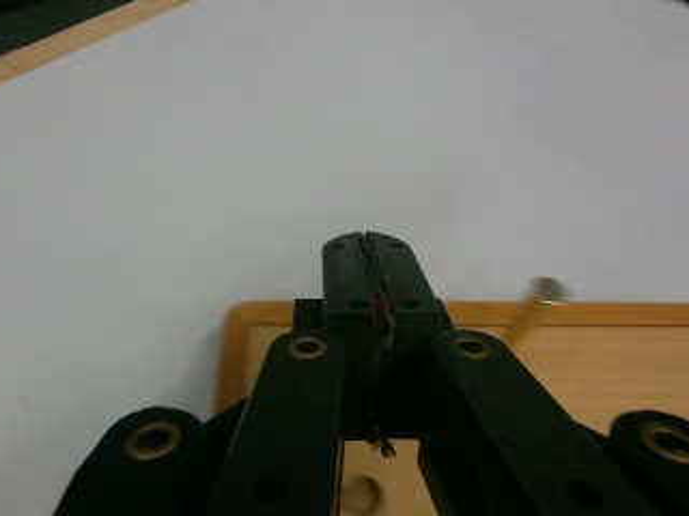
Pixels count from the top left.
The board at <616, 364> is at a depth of 17.2 cm.
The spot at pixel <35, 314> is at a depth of 16.5 cm.
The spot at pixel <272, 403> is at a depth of 6.0 cm.
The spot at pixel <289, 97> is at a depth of 24.6 cm.
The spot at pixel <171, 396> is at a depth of 15.2 cm.
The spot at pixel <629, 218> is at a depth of 21.4 cm.
